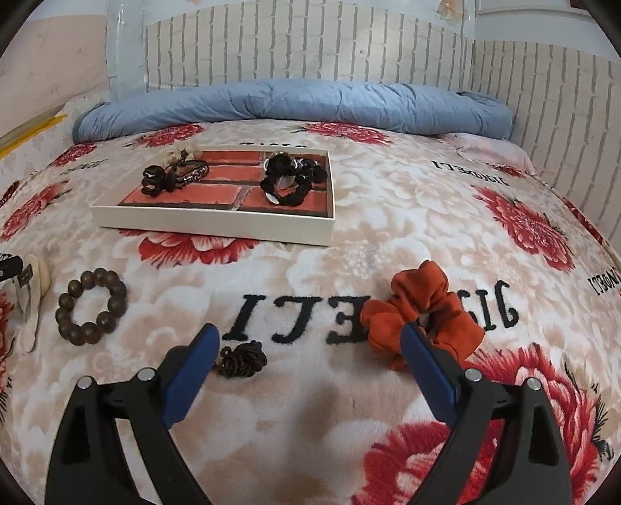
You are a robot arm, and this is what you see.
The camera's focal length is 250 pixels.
**Please tell me whether the spot at pixel [332, 426] or the spot at pixel [183, 340] is farther from the camera.**
the spot at pixel [183, 340]

**What's the distance from my viewpoint to the spot at pixel [183, 237]?**
253 mm

**Looking at this photo, is the spot at pixel [506, 221] farther from the camera than the spot at pixel [276, 403]?**
yes

**How much is the distance from the spot at pixel [232, 282] to the spot at pixel [183, 237]?**
95 mm

**Is the spot at pixel [232, 282] further away from the camera than the spot at pixel [219, 85]?**
no

**Give an estimate of the distance between the spot at pixel [506, 221] and the spot at pixel [276, 403].**
458 mm

